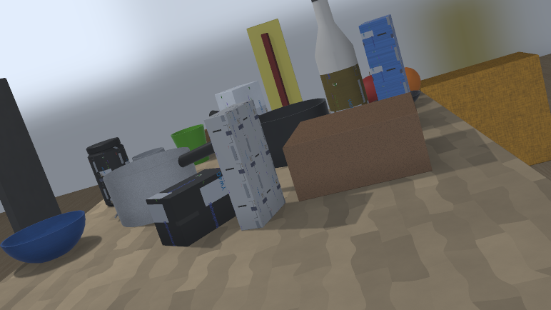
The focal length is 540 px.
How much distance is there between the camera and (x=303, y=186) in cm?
80.8

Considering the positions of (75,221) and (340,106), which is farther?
(340,106)

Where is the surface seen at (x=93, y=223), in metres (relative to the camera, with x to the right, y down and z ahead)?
(-0.373, 0.141, 1.090)

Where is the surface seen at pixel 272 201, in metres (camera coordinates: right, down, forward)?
(-0.005, 0.068, 0.791)

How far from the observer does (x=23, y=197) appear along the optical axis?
2398 millimetres

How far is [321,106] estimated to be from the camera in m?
1.07

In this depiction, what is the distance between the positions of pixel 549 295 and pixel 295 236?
0.33 meters

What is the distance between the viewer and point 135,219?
3.151ft

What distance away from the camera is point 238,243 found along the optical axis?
72.2 centimetres

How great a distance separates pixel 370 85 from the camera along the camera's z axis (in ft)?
4.62

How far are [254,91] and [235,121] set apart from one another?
619 millimetres

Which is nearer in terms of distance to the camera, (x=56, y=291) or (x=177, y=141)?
(x=56, y=291)

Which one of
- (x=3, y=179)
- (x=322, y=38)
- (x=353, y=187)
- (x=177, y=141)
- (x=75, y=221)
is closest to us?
(x=353, y=187)

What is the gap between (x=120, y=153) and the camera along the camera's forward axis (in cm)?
118.2

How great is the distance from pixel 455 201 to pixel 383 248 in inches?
4.89

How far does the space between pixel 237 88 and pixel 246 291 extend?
80.3 cm

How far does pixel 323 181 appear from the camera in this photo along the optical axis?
2.626ft
